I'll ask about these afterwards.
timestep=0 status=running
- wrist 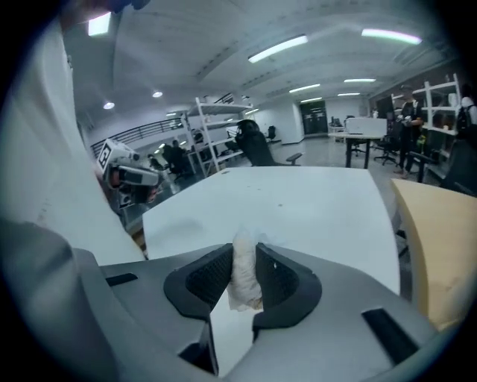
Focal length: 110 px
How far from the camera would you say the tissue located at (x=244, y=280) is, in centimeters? I'd say 8.8cm.
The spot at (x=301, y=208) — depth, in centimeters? Around 24.2cm.
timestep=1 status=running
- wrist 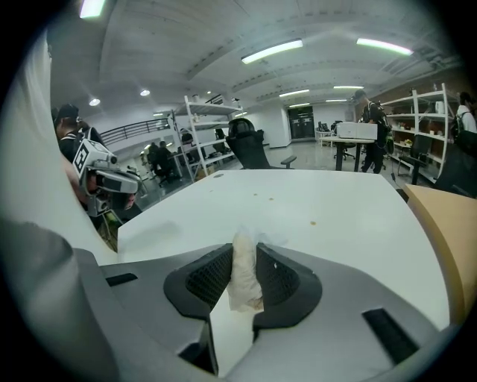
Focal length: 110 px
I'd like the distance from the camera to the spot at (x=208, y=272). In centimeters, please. About 6.9cm.
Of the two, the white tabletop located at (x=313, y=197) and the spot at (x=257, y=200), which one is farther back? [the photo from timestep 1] The spot at (x=257, y=200).
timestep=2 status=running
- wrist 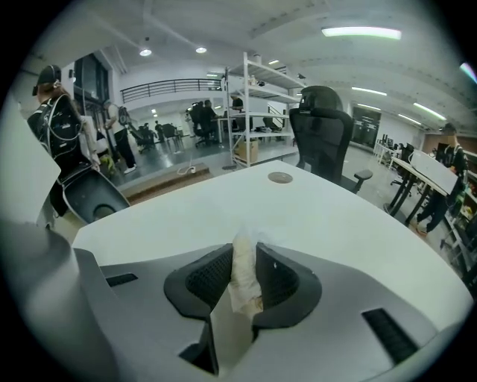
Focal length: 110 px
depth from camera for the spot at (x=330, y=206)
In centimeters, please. Somewhere near 16.8cm.
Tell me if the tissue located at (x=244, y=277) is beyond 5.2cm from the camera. yes
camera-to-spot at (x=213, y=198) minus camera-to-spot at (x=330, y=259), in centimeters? About 10.7cm.
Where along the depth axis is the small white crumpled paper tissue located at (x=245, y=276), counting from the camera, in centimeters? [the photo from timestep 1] I'd say 9.5cm.
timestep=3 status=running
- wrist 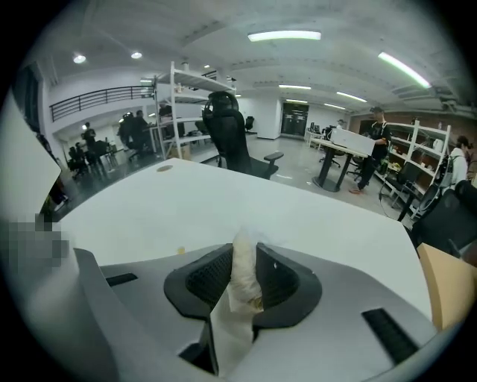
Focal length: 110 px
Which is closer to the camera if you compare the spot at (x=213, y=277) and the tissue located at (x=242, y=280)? The spot at (x=213, y=277) is in front.
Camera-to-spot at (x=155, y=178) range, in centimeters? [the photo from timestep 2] Its depth is about 165.9cm.
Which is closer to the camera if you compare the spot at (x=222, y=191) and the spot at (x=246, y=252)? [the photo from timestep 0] The spot at (x=246, y=252) is the nearer one.
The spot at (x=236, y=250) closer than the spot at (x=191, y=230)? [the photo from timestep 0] yes
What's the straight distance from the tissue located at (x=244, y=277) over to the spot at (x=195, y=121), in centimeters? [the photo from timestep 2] Best guess: 349.0cm.
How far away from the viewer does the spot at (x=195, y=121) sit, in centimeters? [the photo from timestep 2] It's 267.9cm away.
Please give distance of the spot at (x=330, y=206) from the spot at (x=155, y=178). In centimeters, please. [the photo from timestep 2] roughly 225.6cm
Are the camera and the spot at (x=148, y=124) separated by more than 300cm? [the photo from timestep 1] yes
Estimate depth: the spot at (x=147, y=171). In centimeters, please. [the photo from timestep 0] Its depth is about 18.8cm.
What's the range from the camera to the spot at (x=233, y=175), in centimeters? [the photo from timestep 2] 27.6cm.
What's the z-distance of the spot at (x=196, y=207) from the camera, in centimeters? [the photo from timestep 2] Depth: 18.5cm.
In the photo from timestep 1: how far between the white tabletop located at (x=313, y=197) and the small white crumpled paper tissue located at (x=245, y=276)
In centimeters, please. Approximately 23.4cm.
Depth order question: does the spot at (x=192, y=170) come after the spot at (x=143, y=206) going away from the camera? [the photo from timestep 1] yes
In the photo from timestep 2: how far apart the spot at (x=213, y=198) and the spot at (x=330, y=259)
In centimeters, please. Best guess: 19.9cm.
